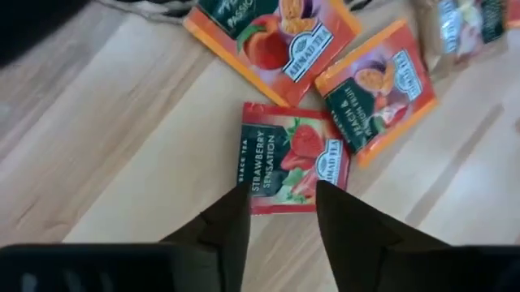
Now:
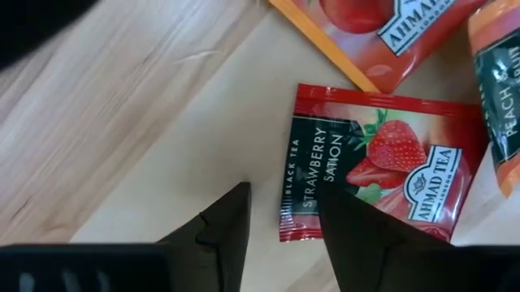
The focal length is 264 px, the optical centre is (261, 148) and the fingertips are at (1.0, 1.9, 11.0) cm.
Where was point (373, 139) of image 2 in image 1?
[293, 137]
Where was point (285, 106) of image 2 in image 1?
[230, 119]
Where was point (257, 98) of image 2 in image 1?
[214, 114]
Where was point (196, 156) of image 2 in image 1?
[171, 159]
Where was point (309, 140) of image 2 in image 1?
[253, 140]
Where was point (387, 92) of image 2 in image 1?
[294, 106]
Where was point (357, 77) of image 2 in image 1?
[274, 97]
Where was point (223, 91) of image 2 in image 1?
[188, 111]
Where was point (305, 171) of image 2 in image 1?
[252, 163]
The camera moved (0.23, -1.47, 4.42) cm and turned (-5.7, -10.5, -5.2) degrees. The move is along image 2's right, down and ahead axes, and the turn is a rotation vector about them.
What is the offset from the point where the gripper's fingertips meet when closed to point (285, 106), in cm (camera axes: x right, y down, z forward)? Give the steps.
In image 1: (230, 119)
Lens distortion: small
Corrected for the turn = (230, 119) rotated by (5.7, 10.5, 5.2) degrees = (282, 92)
Parallax in y = 92 − 106 = -14 px
Pixels from centre = 92 − 148 = -56 px
Depth = (focal length × move down − pixels from centre × move ahead) ÷ parallax = (264 × (-1.47) − (-56) × 4.42) ÷ (-14) = (-388.08 − (-247.52)) ÷ (-14) = -140.56 ÷ (-14) = 10.0 cm
Right of the camera = (x − centre x) × depth ÷ focal length = (285 − 261) × 10.0 ÷ 264 = 0.9 cm
Down from the camera = (y − centre y) × depth ÷ focal length = (106 − 148) × 10.0 ÷ 264 = -1.6 cm
Offset = (right, down, depth) − fingertips = (0.9, -1.6, 10.0) − (1.0, 1.9, 11.0) = (-0.1, -3.5, -1.0) cm
Between the fingers? no
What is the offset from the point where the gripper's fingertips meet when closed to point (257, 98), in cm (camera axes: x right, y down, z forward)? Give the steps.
In image 1: (214, 114)
Lens distortion: small, but there's too little parallax to triangulate reliably
Depth by eye ≈ 9.2 cm
Right of the camera = (x − centre x) × depth ÷ focal length = (257 − 261) × 9.2 ÷ 264 = -0.1 cm
Down from the camera = (y − centre y) × depth ÷ focal length = (98 − 148) × 9.2 ÷ 264 = -1.7 cm
Offset = (right, down, depth) − fingertips = (-0.1, -1.7, 9.2) − (1.0, 1.9, 11.0) = (-1.1, -3.6, -1.8) cm
Between the fingers? no
